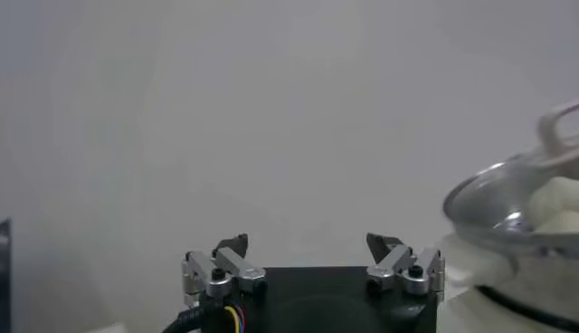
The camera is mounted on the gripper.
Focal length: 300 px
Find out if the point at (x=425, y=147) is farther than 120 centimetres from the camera No
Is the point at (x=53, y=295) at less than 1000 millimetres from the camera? Yes
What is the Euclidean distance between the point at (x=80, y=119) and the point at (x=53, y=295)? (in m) About 0.412 metres.
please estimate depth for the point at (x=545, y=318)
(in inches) I'd say 8.6 inches.
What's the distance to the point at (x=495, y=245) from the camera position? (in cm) About 23.0 centimetres.
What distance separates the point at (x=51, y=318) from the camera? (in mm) 688 millimetres, roughly.
